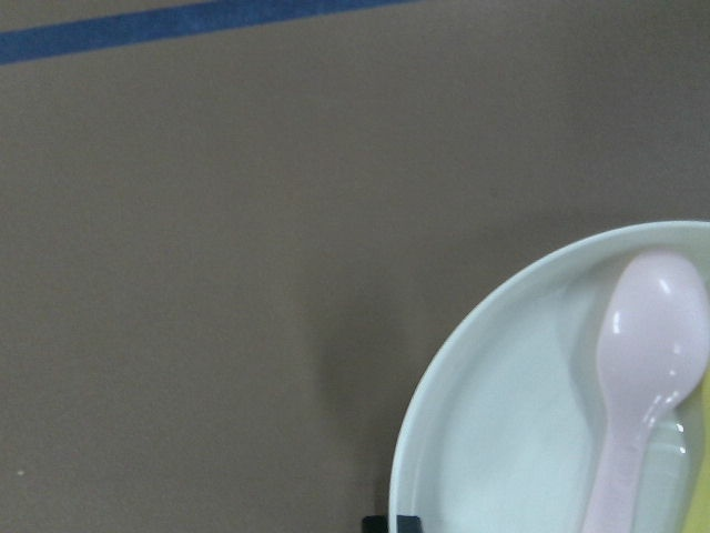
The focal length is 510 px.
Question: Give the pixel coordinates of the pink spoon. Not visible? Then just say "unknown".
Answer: [648, 355]

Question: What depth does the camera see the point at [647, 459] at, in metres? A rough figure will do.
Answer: approx. 0.16 m

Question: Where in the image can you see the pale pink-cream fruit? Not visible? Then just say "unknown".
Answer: unknown

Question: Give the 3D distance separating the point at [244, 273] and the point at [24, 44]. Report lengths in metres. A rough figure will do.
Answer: approx. 0.10 m

